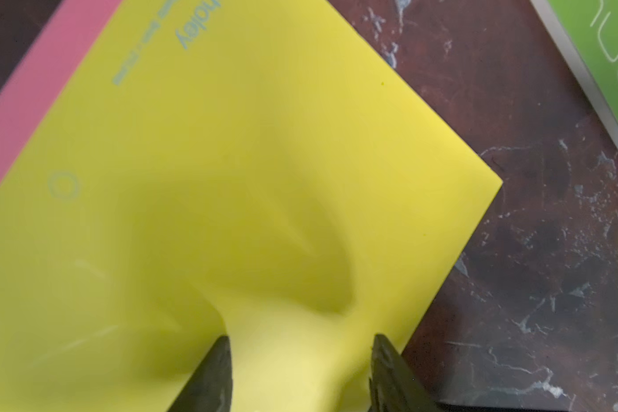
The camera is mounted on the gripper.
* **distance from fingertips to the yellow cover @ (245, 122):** 6.9 cm
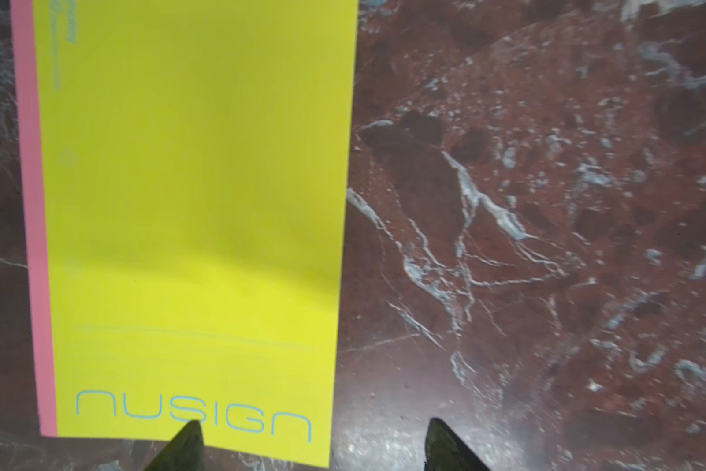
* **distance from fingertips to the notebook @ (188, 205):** 10.8 cm
